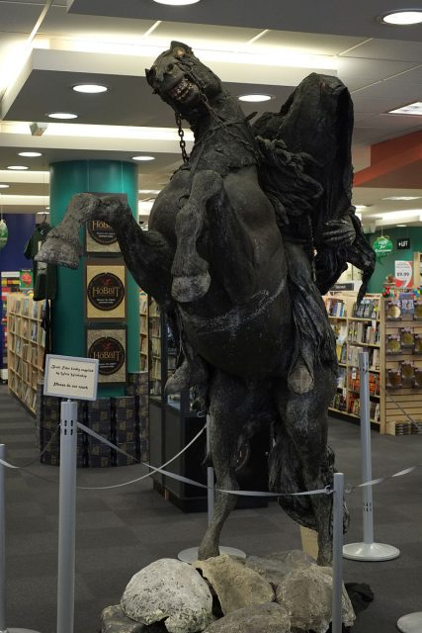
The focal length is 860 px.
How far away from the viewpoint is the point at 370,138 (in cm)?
960

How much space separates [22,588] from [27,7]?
3331mm

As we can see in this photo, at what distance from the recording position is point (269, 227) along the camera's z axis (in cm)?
328

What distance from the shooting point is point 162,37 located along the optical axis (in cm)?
555

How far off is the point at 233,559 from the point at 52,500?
341 cm

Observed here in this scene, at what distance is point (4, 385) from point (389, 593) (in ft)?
41.3

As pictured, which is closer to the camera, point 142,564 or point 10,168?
point 142,564

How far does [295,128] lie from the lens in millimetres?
3547

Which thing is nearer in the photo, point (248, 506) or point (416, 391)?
point (248, 506)

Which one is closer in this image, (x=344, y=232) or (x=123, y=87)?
(x=344, y=232)

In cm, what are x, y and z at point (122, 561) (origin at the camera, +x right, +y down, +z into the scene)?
(-57, 157, 553)

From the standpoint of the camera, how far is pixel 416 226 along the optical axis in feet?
72.6

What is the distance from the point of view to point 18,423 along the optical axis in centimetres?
1145

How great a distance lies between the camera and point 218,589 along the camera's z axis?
12.4ft

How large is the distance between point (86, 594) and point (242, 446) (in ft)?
5.74

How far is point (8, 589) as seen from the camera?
197 inches

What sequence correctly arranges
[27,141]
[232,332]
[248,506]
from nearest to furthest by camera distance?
1. [232,332]
2. [248,506]
3. [27,141]

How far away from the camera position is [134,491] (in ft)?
24.8

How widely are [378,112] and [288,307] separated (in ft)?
16.8

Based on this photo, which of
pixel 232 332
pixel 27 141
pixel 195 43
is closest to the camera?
pixel 232 332

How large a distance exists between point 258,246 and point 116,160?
19.5 ft

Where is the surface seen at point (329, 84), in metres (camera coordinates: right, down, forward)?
(0.47, -0.93, 3.45)

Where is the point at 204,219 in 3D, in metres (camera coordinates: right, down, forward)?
(-0.02, -0.32, 2.83)
